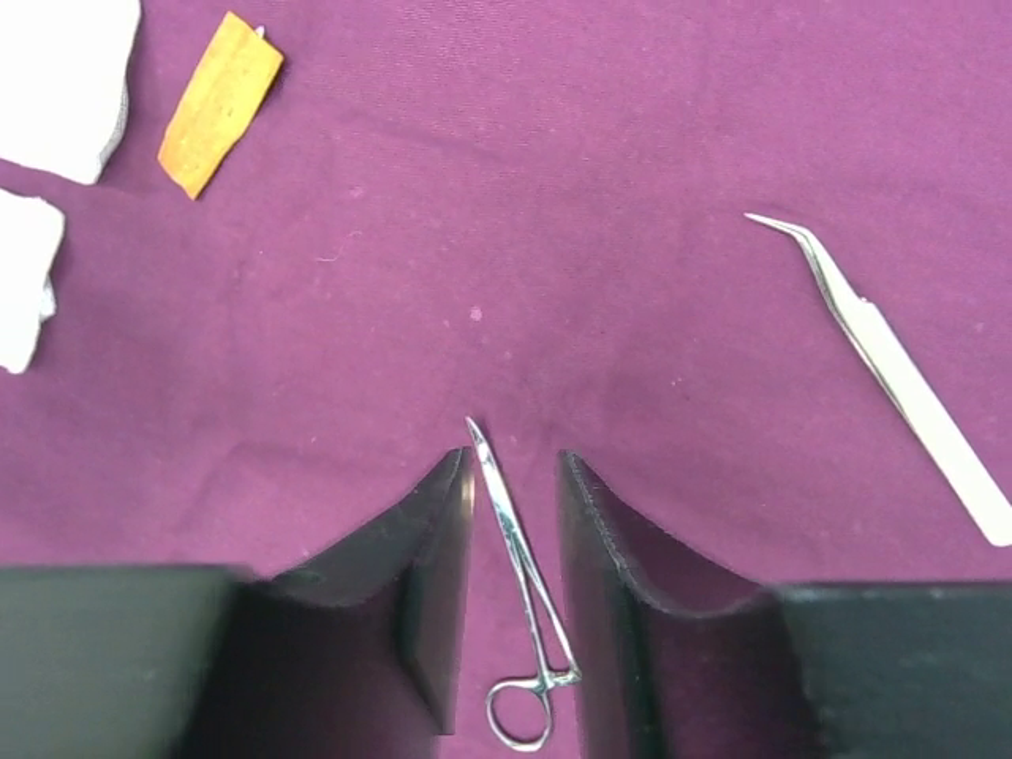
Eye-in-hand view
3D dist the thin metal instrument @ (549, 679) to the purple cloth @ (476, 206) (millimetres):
162
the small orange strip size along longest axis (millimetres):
56
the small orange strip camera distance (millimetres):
196
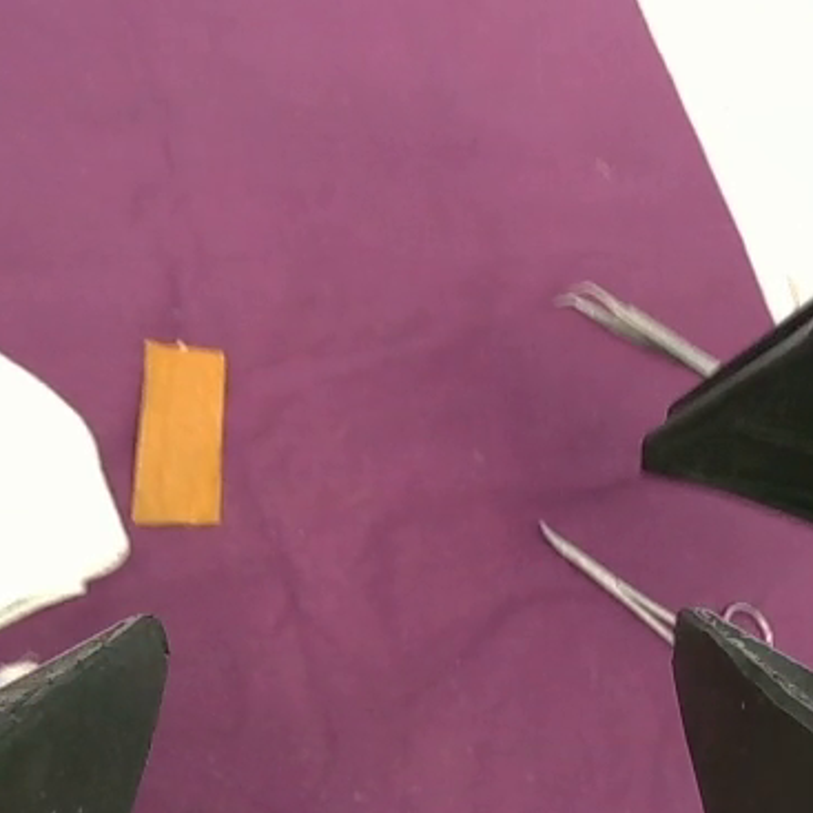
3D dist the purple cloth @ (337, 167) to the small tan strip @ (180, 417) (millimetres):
128
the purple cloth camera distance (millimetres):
329
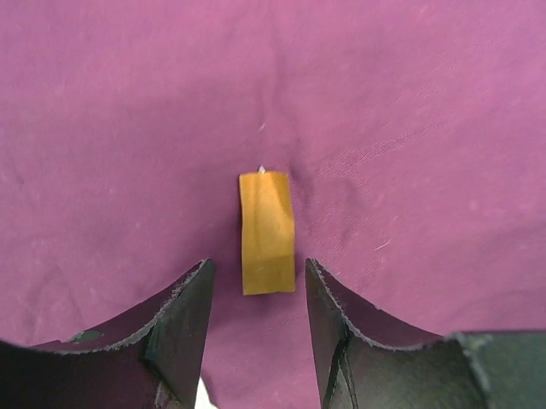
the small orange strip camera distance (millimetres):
147
